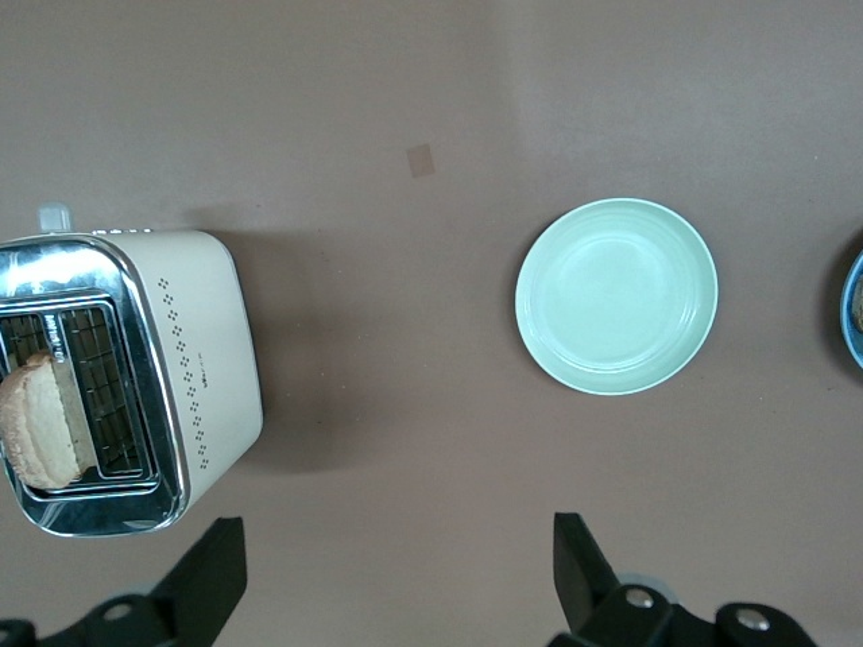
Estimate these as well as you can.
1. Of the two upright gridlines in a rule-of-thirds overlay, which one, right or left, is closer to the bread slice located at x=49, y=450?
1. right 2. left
2
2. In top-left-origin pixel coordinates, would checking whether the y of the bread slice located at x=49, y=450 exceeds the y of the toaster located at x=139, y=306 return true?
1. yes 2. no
1
